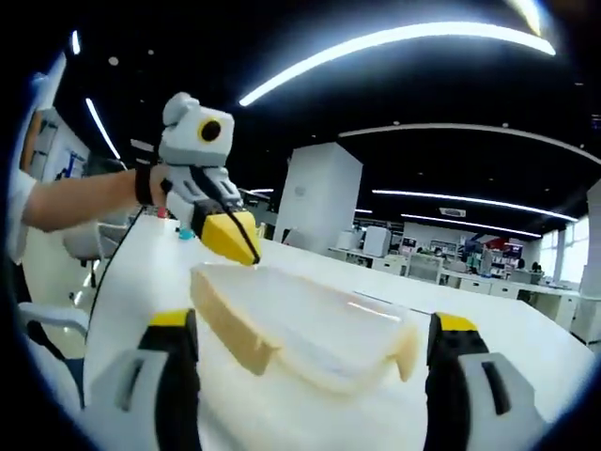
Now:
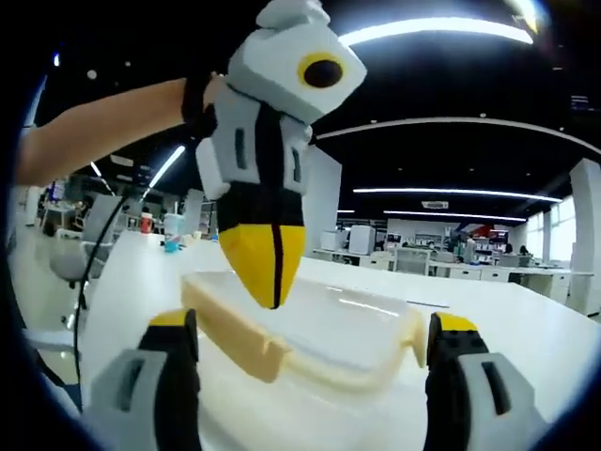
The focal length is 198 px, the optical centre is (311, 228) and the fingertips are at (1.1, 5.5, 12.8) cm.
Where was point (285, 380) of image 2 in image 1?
[276, 375]
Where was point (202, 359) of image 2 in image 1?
[203, 353]
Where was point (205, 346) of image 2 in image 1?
[208, 336]
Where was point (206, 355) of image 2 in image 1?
[207, 345]
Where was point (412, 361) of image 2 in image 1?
[395, 373]
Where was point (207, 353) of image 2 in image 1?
[208, 343]
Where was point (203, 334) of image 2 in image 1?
[207, 325]
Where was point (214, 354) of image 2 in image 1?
[215, 344]
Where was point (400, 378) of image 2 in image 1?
[384, 387]
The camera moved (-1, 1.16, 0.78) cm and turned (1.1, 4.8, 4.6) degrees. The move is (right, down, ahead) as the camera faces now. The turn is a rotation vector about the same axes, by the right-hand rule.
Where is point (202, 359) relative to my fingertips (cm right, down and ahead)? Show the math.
Same point in image 1: (203, 353)
Lens distortion: too large to triangulate
Depth by eye ≈ 13.6 cm
Right of the camera ≈ -10.4 cm
Down from the camera ≈ 12.5 cm
From the fingertips = (right, down, depth) − fingertips = (-10.4, 12.5, 13.6) − (1.1, 5.5, 12.8) = (-11.5, 7.0, 0.8) cm
Between the fingers? no
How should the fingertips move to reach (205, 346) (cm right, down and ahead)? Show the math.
Same point in image 1: (208, 336)
Lens distortion: too large to triangulate
Depth by eye ≈ 16.0 cm
Right of the camera ≈ -11.3 cm
Down from the camera ≈ 12.5 cm
From the fingertips = (right, down, depth) − fingertips = (-11.3, 12.5, 16.0) − (1.1, 5.5, 12.8) = (-12.4, 7.0, 3.2) cm
Between the fingers? no
